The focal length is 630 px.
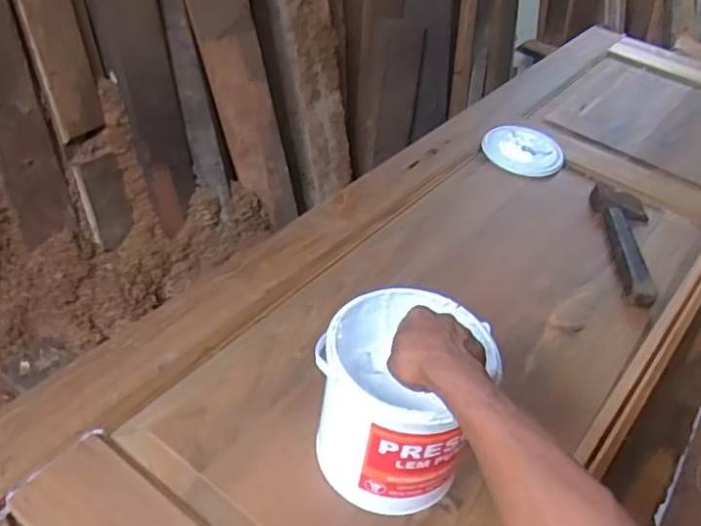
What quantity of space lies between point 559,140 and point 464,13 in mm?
617

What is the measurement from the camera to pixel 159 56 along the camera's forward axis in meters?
1.209

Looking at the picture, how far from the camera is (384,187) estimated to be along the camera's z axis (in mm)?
1165

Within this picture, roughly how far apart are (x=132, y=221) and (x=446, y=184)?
0.641 m

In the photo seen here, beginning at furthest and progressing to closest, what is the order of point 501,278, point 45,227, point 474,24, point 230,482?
1. point 474,24
2. point 45,227
3. point 501,278
4. point 230,482

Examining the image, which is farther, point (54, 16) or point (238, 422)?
point (54, 16)

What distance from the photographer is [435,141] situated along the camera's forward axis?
136.5 cm

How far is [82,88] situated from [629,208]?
104.5cm

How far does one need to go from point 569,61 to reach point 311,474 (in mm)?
1463

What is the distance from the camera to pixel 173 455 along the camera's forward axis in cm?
74.4

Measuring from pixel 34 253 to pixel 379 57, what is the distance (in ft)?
3.028

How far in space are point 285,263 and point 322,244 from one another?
2.86 inches

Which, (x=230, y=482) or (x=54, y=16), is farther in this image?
(x=54, y=16)

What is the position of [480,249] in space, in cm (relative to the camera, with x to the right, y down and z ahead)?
(22.1, -2.3, 107.1)

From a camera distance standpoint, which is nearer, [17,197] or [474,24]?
[17,197]

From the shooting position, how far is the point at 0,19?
0.988m

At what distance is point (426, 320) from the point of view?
59.8cm

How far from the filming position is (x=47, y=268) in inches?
45.10

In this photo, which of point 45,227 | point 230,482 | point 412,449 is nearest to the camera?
point 412,449

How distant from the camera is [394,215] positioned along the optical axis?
112.0cm

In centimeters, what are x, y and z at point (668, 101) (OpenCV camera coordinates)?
(80.6, -41.0, 159.6)

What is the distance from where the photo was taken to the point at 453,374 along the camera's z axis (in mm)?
529

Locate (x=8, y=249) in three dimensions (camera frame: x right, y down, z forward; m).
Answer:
(-0.609, -0.024, 1.119)
